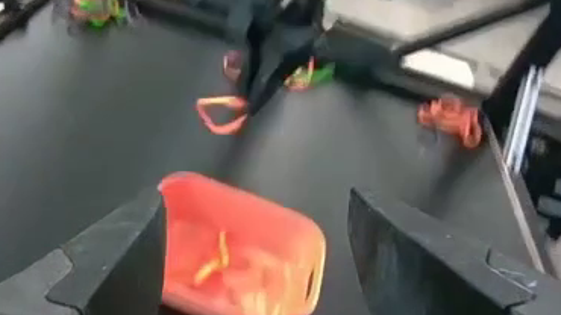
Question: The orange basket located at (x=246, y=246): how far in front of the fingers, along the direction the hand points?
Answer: 30.2 cm ahead.

